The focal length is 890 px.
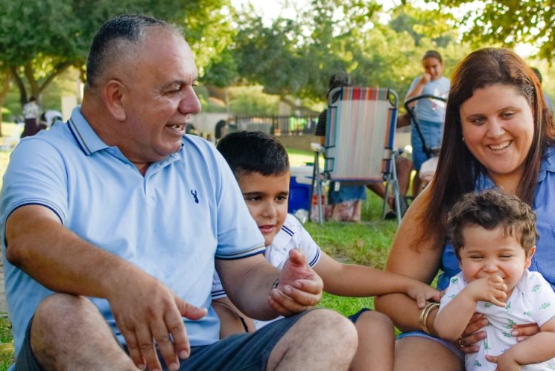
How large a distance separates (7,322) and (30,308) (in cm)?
266

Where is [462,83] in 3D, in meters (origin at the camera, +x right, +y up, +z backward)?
(0.80, 0.44, -3.79)

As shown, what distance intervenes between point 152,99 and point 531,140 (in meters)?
1.61

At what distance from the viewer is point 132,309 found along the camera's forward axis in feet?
7.84

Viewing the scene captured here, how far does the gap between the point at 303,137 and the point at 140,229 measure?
121ft

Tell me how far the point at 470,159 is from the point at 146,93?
59.4 inches

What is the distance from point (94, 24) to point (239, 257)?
3206 cm

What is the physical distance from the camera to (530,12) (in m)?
15.6

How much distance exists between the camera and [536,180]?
372cm

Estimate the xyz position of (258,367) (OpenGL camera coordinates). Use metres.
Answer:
(-0.06, -0.59, -2.85)

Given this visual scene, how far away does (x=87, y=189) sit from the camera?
3030mm

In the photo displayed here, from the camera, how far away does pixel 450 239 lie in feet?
12.4

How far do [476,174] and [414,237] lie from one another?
0.39 meters

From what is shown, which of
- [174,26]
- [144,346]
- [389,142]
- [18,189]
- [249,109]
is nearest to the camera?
[144,346]

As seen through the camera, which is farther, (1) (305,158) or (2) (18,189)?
(1) (305,158)

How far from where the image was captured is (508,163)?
12.1 feet

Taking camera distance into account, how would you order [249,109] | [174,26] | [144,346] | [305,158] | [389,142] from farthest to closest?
[249,109] > [305,158] > [389,142] > [174,26] > [144,346]

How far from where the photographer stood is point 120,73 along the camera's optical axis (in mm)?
3192

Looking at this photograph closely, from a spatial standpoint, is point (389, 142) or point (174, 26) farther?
point (389, 142)

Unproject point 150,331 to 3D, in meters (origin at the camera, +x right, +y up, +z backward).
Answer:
(-0.34, -0.39, -2.40)

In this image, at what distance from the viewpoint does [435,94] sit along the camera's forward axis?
11562 mm

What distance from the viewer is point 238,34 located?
51221 millimetres

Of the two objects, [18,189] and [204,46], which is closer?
[18,189]
